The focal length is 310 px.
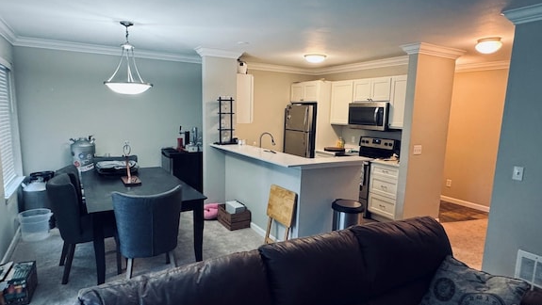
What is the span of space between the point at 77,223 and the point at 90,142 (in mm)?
2207

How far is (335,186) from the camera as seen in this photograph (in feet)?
11.5

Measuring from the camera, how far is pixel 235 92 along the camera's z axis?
4987 mm

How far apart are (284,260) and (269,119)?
4898mm

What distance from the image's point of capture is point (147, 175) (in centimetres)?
376

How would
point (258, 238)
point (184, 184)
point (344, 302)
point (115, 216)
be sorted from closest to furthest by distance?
point (344, 302), point (115, 216), point (184, 184), point (258, 238)

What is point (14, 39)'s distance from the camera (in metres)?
4.12

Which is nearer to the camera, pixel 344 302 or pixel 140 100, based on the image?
pixel 344 302

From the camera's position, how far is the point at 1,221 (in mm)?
3170

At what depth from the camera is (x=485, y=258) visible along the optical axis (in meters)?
3.02

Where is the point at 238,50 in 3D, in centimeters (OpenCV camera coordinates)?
(-48, -152, 468)

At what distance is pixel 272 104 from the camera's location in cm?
631

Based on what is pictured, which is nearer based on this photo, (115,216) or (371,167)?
(115,216)

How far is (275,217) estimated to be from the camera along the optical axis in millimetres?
3589

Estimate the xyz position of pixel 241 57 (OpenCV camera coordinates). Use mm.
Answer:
(-497, -1613, 5368)

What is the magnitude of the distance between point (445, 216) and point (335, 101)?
2.68 meters

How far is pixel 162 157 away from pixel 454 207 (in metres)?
5.24

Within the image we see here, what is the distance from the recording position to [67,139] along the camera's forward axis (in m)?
4.66

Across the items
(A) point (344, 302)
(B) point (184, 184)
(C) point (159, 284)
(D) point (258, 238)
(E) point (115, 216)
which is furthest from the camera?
(D) point (258, 238)

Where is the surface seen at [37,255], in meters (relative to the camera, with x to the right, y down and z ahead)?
(-2.56, 1.13, 3.41)

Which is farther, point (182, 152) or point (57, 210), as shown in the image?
point (182, 152)

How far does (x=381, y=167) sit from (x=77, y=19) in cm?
421

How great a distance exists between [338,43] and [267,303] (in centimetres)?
347
